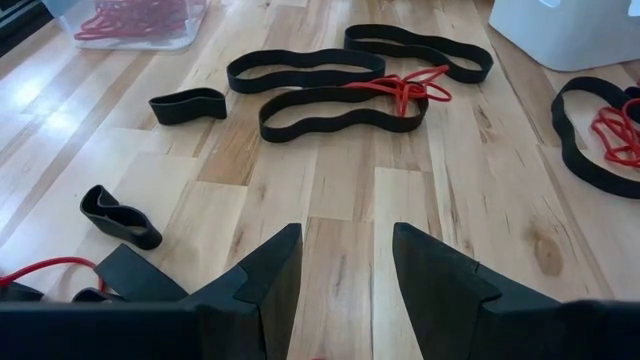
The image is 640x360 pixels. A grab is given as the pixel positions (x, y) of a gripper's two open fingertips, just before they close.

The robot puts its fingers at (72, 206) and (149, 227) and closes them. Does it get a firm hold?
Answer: No

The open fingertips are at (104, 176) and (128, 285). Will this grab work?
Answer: No

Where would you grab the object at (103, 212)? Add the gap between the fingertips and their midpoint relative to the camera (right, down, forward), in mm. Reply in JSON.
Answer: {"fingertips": [[93, 251], [149, 202]], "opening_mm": 41, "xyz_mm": [-122, 26, 197]}

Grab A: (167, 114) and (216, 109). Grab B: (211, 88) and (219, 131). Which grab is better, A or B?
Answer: B

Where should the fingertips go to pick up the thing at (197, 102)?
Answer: [[146, 122], [236, 110]]

